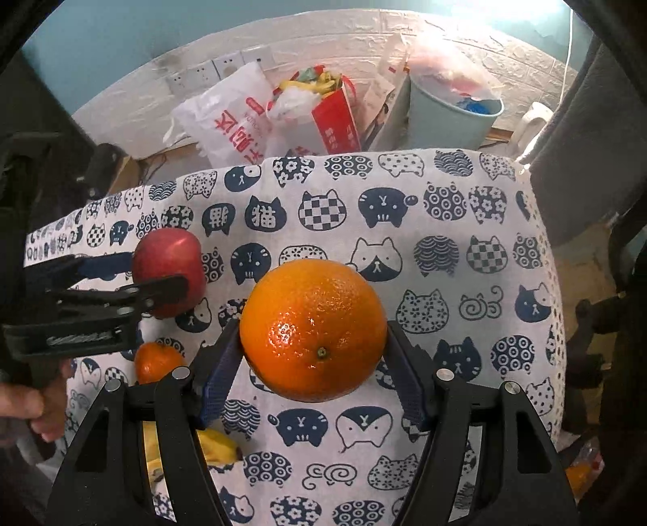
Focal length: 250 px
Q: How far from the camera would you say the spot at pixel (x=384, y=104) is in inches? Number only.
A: 20.3
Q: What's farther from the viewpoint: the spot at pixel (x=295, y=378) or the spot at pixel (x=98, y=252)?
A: spot at pixel (x=98, y=252)
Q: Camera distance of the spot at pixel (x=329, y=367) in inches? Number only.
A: 3.3
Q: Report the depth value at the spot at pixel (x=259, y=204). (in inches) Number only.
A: 8.4
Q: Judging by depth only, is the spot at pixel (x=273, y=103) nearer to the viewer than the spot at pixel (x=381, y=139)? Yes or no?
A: Yes
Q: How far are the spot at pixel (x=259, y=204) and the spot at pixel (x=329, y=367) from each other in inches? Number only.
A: 6.5
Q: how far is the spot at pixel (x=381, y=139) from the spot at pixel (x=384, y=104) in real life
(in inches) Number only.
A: 4.0
